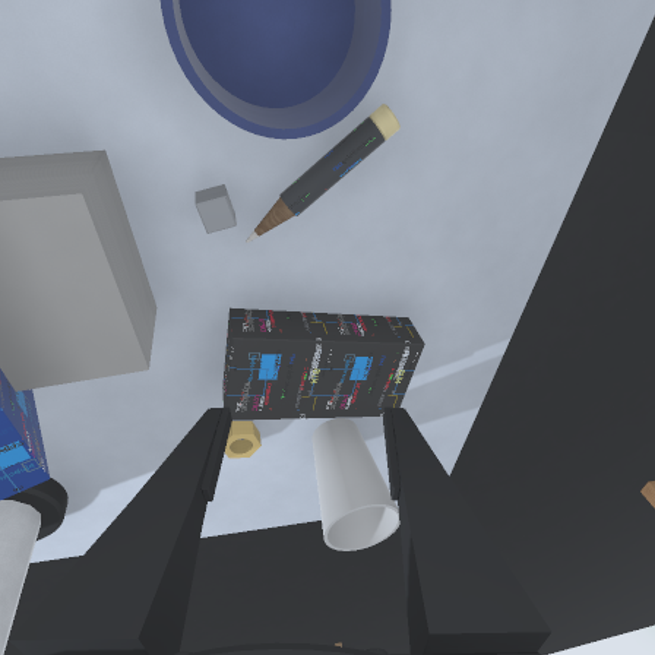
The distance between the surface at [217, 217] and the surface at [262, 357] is 104 mm.
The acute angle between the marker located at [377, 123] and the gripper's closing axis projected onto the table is 37 degrees.
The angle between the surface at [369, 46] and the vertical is 2 degrees.
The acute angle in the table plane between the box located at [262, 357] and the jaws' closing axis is 12 degrees.
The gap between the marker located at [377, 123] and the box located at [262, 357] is 58 mm.
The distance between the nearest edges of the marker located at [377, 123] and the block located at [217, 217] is 14 mm.
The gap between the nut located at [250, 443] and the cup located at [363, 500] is 52 mm.
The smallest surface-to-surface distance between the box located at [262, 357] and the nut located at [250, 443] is 41 mm.
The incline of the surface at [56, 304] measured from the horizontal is 0 degrees.
